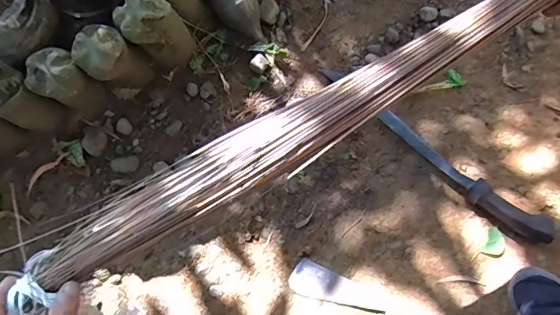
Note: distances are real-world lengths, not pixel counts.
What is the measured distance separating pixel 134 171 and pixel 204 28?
0.32m

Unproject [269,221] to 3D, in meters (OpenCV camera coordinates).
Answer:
(-0.019, 0.120, 0.825)

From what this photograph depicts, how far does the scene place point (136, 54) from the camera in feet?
2.60

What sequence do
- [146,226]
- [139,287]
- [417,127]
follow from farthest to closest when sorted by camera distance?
[417,127] → [139,287] → [146,226]

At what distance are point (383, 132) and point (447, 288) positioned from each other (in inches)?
12.17

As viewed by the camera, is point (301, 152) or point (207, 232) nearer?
point (301, 152)

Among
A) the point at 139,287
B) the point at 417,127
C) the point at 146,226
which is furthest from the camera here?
the point at 417,127

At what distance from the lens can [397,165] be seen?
2.799ft

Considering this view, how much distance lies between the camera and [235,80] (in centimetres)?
91.1

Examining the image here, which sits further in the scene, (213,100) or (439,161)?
(213,100)

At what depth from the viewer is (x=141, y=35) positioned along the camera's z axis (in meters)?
0.74

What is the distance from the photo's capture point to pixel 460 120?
2.831 feet

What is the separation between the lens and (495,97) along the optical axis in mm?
859

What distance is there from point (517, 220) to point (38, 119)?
0.86 metres

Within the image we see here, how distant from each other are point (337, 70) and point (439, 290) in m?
0.48

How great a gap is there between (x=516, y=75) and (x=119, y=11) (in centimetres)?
76.9

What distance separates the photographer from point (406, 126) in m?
0.86

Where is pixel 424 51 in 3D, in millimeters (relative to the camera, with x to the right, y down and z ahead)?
(155, -114, 465)

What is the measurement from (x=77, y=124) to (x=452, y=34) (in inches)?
27.66

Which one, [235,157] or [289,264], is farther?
[289,264]

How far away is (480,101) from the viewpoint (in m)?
0.87

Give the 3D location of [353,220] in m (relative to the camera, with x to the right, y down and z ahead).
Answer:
(0.136, 0.116, 0.807)

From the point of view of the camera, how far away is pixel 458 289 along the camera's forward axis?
2.384 feet
